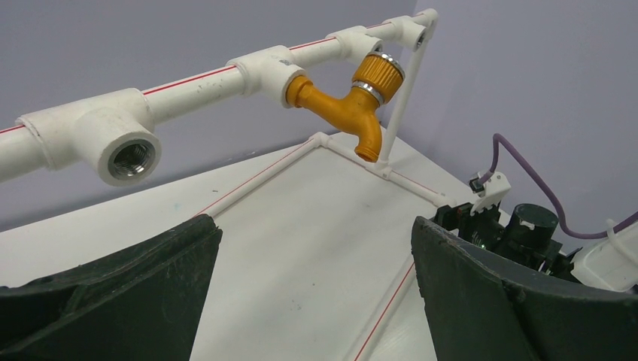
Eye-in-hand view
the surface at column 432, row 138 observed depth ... 0.934 m
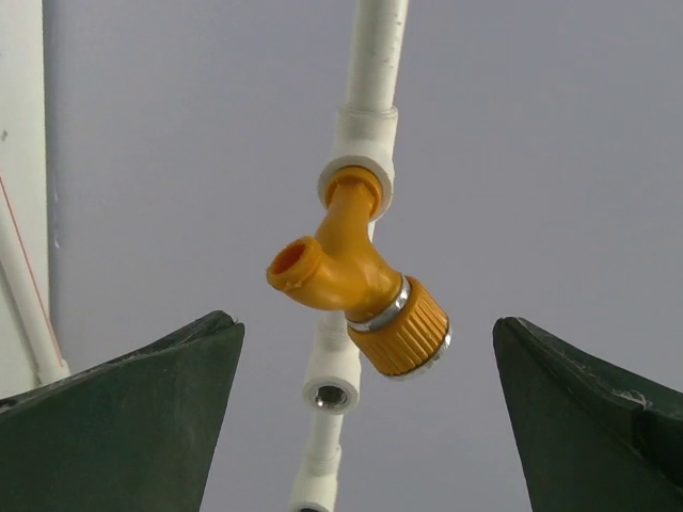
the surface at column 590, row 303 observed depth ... 0.578 m
